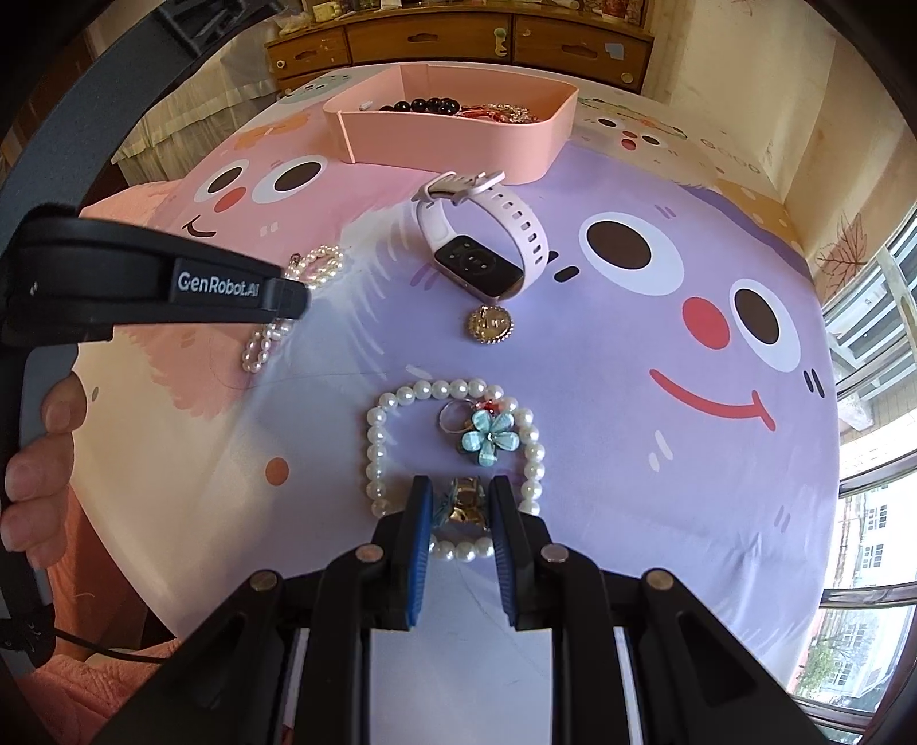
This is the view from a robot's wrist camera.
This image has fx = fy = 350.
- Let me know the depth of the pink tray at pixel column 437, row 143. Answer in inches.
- The depth is 7.2 inches.
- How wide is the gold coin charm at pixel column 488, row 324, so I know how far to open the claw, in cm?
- About 2.0 centimeters across.
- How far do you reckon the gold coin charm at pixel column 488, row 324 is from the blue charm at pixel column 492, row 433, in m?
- Approximately 0.049 meters.
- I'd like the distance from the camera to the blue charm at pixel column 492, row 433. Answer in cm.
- Close to 13.5 centimeters.
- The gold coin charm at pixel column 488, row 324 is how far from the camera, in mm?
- Its depth is about 152 millimeters.
